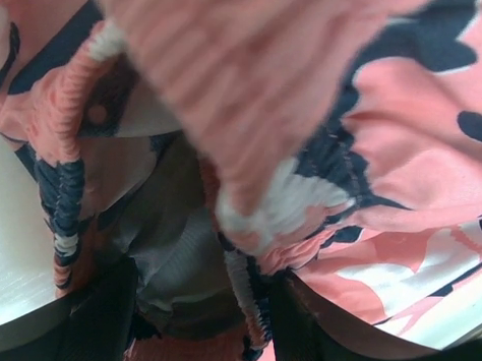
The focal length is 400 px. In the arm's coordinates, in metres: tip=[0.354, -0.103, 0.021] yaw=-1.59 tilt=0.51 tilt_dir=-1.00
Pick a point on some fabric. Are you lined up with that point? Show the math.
Fabric: at (356, 111)
Going straight down, the gripper lands at: (199, 264)
Offset right in the image ≈ 0.026 m
Offset up in the image ≈ 0.067 m
Image right, in the arm's axes = (cos(yaw), sin(yaw)) = (cos(-1.59), sin(-1.59)) = (-0.019, -1.000)
Image up, in the arm's axes = (-sin(yaw), cos(yaw)) = (1.000, -0.019)
Move = offset right × image right + offset up × image up = 0.026 × (-0.019, -1.000) + 0.067 × (1.000, -0.019) = (0.067, -0.027) m
New position = tip + move = (0.354, -0.103) + (0.067, -0.027) = (0.421, -0.130) m
Length of the move = √(0.067² + (-0.027)²) = 0.072 m
Lined up (within 0.02 m)? 0.072 ≥ 0.02, so no
